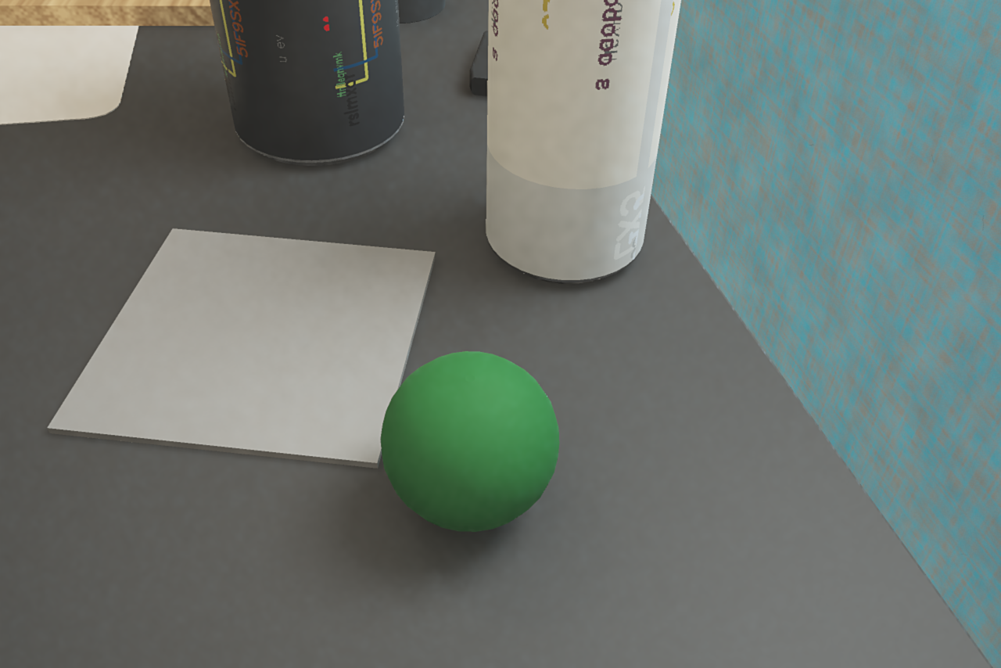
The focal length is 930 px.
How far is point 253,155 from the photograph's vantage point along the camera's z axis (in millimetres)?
353

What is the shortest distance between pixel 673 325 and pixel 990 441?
0.522 metres

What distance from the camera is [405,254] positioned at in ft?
1.006

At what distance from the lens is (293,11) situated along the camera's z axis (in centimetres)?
30.3

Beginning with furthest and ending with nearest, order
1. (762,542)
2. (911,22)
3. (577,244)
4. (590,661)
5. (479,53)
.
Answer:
(911,22)
(479,53)
(577,244)
(762,542)
(590,661)

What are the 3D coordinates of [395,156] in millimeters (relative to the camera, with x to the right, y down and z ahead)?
(-40, -68, 354)

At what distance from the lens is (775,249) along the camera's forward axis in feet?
3.091

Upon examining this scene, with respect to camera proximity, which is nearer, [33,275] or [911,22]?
[33,275]

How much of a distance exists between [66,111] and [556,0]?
0.233 m

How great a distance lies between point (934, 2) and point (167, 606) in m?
0.671

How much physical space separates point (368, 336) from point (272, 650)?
0.100 meters

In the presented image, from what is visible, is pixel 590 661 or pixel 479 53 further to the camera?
pixel 479 53

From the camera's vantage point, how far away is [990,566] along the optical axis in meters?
0.722

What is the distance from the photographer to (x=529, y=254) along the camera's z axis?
0.292 meters

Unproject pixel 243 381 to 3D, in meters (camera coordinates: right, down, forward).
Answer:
(-0.073, 0.013, 0.263)

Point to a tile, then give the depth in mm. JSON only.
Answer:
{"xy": [256, 349], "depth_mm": 273}

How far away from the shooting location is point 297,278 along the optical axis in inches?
11.69

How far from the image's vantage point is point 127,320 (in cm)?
28.1
